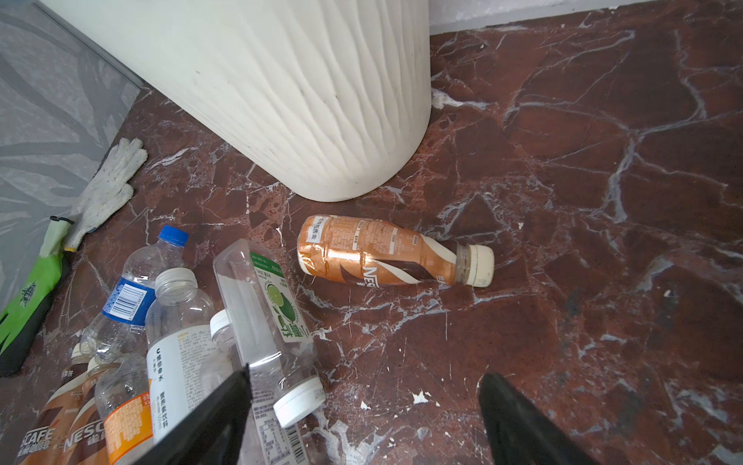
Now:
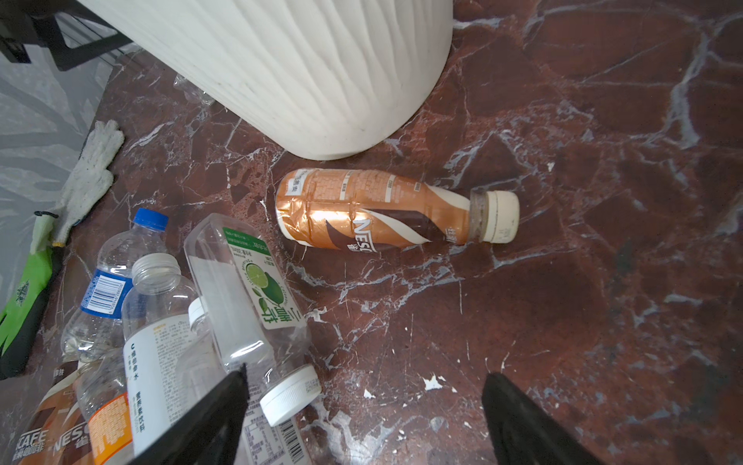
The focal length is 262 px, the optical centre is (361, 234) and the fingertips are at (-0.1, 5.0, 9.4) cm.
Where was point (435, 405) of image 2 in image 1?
[421, 417]
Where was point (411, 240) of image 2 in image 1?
[409, 282]
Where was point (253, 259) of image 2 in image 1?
[272, 280]
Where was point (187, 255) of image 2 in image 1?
[216, 273]
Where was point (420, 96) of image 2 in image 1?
[403, 160]
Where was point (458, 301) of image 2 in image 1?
[444, 329]
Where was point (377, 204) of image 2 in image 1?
[382, 255]
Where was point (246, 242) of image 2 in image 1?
[266, 265]
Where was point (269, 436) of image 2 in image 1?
[278, 437]
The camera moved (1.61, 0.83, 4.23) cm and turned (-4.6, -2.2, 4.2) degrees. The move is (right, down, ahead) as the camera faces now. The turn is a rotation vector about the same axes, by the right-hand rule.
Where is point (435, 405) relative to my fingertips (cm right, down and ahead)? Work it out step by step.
Match in image 1: (421, 417)
Lens distortion: small, but non-square pixels can throw off triangulation
Estimated depth ≈ 17.9 cm
Right of the camera ≈ 5.0 cm
Down from the camera ≈ 11.0 cm
From the fingertips = (right, down, depth) - fingertips = (5.0, 11.0, 17.9) - (-0.1, 5.0, 9.4) = (5.1, 6.0, 8.5) cm
Would closing now pinch that exact spot? no
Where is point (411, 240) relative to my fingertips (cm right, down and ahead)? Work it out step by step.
Match in image 1: (409, 282)
Lens distortion: small, but non-square pixels can throw off triangulation
Estimated depth ≈ 17.8 cm
Right of the camera = (x - centre x) * depth / focal length = (411 - 361) * 17.8 / 262 = 3.4 cm
Down from the camera = (y - centre y) * depth / focal length = (240 - 234) * 17.8 / 262 = 0.4 cm
From the fingertips = (right, down, depth) - fingertips = (3.4, 0.4, 17.8) - (-0.1, 5.0, 9.4) = (3.5, -4.6, 8.4) cm
Would closing now pinch that exact spot? no
